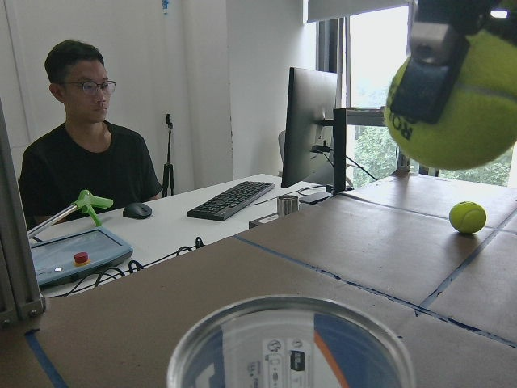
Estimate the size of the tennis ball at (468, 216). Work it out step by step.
True size ≈ 6.4 cm
Endpoints: (468, 201), (468, 233)
Apparent size = 233 - 201 = 32 px
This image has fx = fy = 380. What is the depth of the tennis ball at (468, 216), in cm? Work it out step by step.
Depth = focal length · true size / apparent size = 380 · 6.4 / 32 = 76.0 cm
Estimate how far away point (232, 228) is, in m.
1.11
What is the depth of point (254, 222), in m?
0.97
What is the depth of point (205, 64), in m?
2.34
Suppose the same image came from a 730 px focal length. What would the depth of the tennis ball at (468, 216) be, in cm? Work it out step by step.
Depth = focal length · true size / apparent size = 730 · 6.4 / 32 = 146.0 cm
